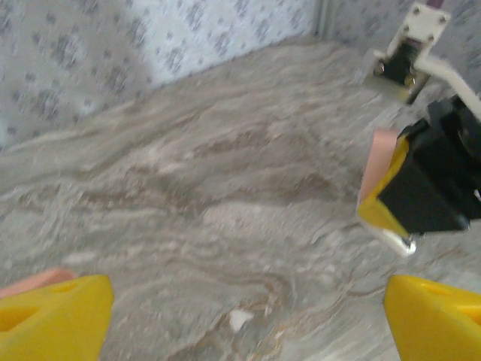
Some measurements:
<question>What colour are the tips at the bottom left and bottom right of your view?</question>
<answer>They are yellow.</answer>
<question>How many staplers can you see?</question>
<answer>None</answer>
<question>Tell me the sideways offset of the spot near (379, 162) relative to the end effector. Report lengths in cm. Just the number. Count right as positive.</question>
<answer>+9.5</answer>
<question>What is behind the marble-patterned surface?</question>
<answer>A floral-patterned backdrop</answer>
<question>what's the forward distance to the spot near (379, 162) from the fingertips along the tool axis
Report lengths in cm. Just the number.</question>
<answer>12.8</answer>
